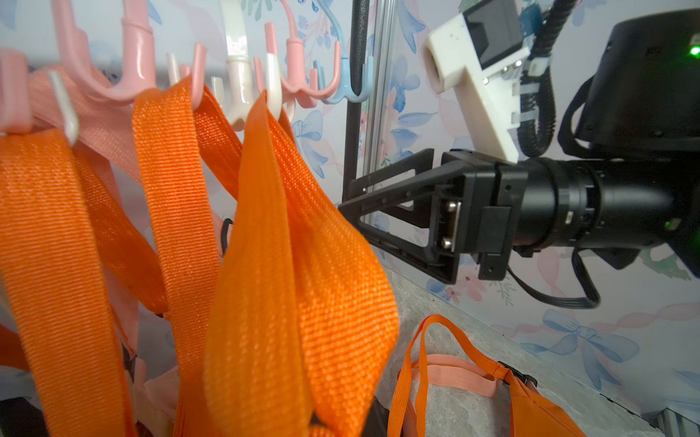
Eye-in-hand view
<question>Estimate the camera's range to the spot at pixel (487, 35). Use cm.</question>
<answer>13.0</answer>
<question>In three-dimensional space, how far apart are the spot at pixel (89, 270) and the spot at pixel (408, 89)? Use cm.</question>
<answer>64.7</answer>
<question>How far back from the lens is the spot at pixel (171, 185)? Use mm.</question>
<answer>99</answer>
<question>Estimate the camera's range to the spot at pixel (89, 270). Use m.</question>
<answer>0.095</answer>
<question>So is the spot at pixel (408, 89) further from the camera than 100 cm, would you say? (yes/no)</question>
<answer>No</answer>
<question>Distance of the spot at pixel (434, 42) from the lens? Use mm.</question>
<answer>136</answer>
